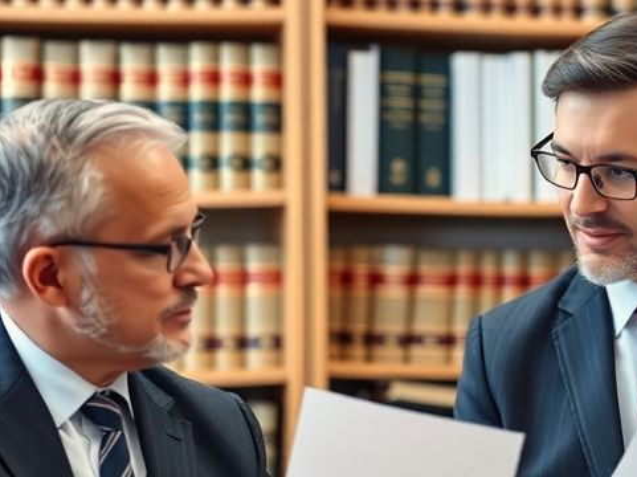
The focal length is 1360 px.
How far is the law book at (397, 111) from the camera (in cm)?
305.1
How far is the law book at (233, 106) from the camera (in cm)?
296.7
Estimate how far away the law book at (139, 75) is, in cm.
294.9
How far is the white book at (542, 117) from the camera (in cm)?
308.8
